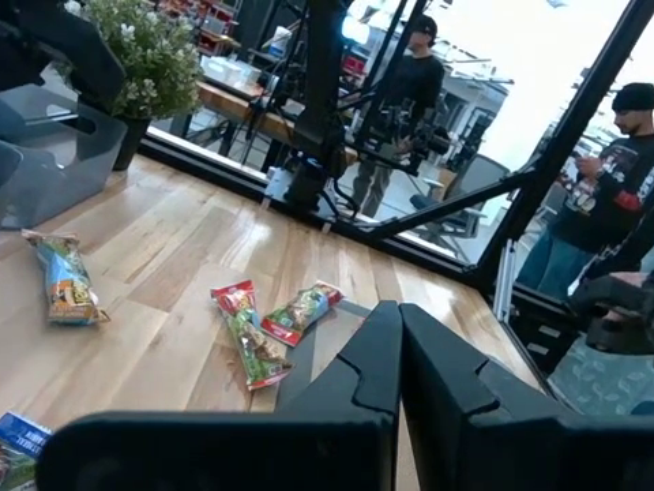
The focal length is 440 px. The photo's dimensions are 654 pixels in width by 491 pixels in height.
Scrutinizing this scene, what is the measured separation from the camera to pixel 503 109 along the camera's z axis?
352.0 centimetres

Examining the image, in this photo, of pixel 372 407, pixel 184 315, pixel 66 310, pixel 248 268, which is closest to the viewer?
pixel 372 407

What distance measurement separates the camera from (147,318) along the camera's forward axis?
38.2cm

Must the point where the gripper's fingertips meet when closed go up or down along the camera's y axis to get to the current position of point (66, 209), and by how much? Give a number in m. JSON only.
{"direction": "up", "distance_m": 0.058}

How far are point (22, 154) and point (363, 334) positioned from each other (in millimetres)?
377

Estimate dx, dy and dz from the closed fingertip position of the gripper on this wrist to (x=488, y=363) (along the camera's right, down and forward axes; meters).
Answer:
(0.007, -0.001, -0.038)

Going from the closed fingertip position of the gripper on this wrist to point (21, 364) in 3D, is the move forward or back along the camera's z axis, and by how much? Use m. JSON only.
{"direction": "forward", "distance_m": 0.188}

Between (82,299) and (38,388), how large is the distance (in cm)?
7.6

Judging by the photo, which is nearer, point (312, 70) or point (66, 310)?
point (66, 310)

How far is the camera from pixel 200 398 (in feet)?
1.063

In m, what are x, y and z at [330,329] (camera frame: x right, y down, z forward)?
(0.005, 0.090, 0.475)

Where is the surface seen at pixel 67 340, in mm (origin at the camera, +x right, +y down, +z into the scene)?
(-184, 68, 329)

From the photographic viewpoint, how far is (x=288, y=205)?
28.79 inches

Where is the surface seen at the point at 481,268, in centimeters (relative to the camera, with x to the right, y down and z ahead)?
(28.1, 4.1, 77.8)

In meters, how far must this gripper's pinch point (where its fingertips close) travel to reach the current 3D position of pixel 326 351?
0.340

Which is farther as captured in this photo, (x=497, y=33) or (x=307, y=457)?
(x=497, y=33)

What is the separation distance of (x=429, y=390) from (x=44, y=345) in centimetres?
32.4

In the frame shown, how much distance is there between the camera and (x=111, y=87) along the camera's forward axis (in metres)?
0.315

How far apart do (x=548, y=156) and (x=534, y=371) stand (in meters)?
0.364

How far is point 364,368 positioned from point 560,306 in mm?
878

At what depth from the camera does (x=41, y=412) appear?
0.890 ft

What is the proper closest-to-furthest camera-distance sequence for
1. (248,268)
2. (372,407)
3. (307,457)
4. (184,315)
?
(307,457), (372,407), (184,315), (248,268)

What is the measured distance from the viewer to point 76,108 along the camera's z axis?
1.770 feet

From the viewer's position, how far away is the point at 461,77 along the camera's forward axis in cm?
355.7

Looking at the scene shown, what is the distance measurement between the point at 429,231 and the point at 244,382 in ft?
1.815

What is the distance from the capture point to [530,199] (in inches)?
29.45

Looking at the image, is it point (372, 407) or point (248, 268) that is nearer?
point (372, 407)
